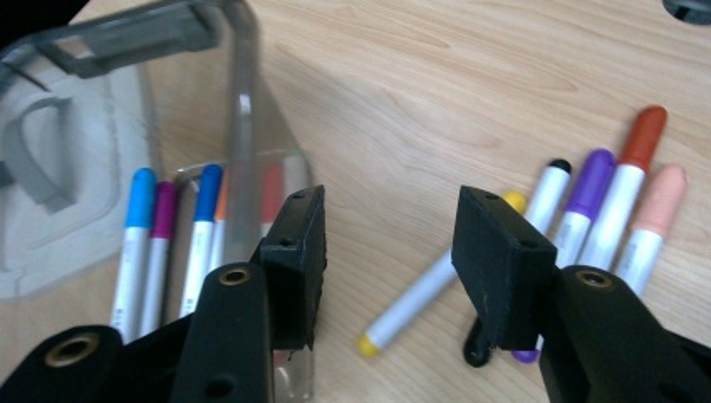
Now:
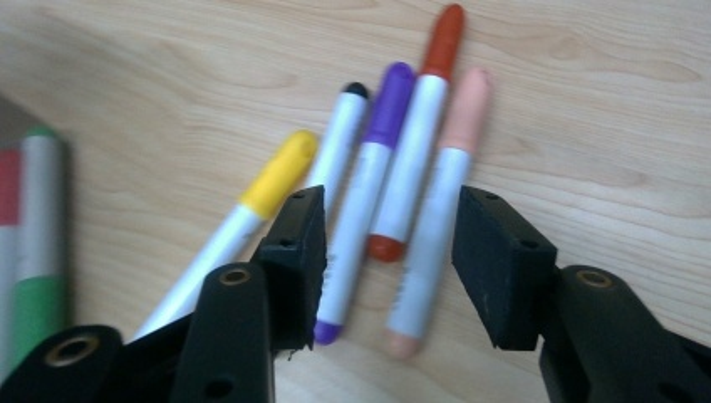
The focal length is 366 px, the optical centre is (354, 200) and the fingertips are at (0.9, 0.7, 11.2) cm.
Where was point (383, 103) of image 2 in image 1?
[586, 181]
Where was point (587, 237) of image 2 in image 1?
out of view
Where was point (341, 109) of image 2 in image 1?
[548, 180]
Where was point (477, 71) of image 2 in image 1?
[676, 169]
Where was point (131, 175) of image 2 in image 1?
[358, 196]
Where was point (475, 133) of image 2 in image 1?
[668, 221]
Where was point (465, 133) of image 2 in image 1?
[659, 220]
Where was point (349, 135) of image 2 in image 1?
[554, 202]
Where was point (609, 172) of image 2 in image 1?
out of view
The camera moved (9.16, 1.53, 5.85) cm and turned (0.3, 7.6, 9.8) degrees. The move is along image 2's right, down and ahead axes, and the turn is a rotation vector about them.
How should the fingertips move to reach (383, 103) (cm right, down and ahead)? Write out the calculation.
Match in image 1: (586, 181)
Lens distortion: small
With the camera's turn undone = (586, 181) rotated by (-0.3, -7.6, -9.8) degrees = (517, 152)
Disparity in x = 517 - 383 = 134 px
Pixels from centre = 517 - 354 = 163 px
Depth = (focal length * move right - pixels from centre * move ahead) / disparity = (366 * 9.16 - 163 * 5.85) / 134 = (3352.56 - 953.55) / 134 = 2399.01 / 134 = 17.9 cm
Right of the camera = (x - centre x) * depth / focal length = (383 - 354) * 17.9 / 366 = 1.4 cm
Down from the camera = (y - centre y) * depth / focal length = (103 - 200) * 17.9 / 366 = -4.7 cm
From the fingertips = (right, down, depth) - fingertips = (1.4, -4.7, 17.9) - (0.9, 0.7, 11.2) = (0.5, -5.4, 6.7) cm
If I closed now, would that point be between the fingertips? no
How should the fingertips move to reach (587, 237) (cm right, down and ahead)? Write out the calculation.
Match in image 1: out of view, so can't triangulate
Estimated depth: about 15.4 cm
Right of the camera = (x - centre x) * depth / focal length = (587 - 354) * 15.4 / 366 = 9.8 cm
Down from the camera = (y - centre y) * depth / focal length = (237 - 200) * 15.4 / 366 = 1.6 cm
From the fingertips = (right, down, depth) - fingertips = (9.8, 1.6, 15.4) - (0.9, 0.7, 11.2) = (8.9, 0.9, 4.2) cm
If I closed now, would that point be between the fingertips? no
